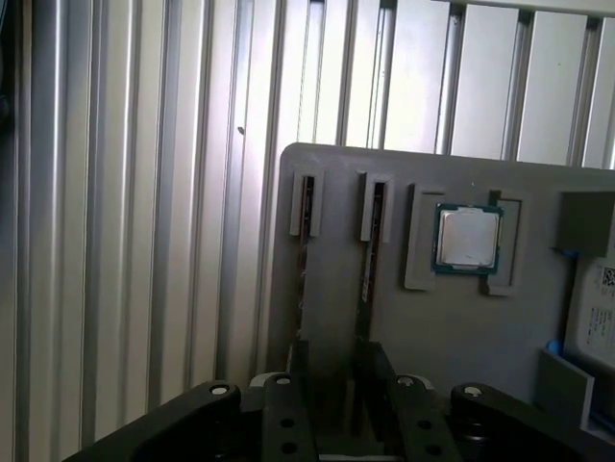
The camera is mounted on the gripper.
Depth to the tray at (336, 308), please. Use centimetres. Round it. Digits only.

22

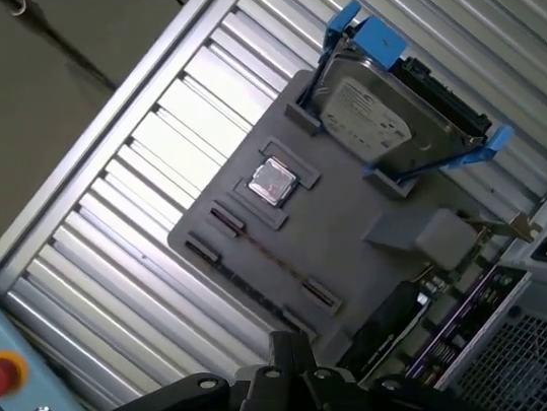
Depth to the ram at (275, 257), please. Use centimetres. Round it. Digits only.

37

